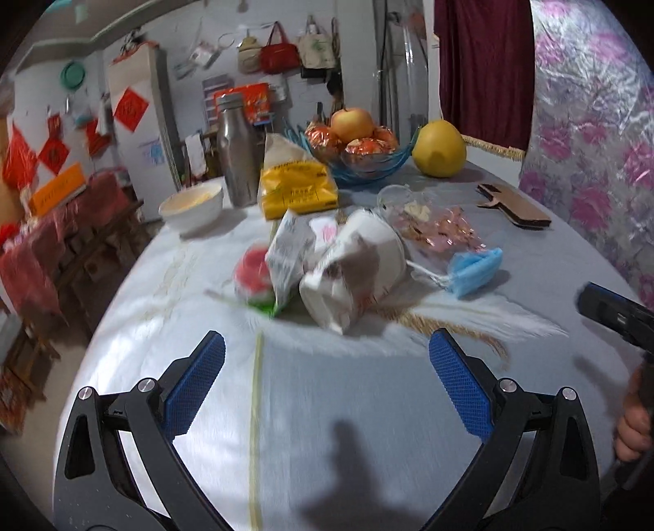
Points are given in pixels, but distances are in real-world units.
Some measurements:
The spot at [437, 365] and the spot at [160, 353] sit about 235 millimeters from each other.
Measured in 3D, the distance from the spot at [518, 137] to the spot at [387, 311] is 706 millimeters.
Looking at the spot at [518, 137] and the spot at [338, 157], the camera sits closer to the spot at [338, 157].
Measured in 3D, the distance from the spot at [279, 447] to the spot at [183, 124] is 2647 millimeters.
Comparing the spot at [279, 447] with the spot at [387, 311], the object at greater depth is the spot at [387, 311].
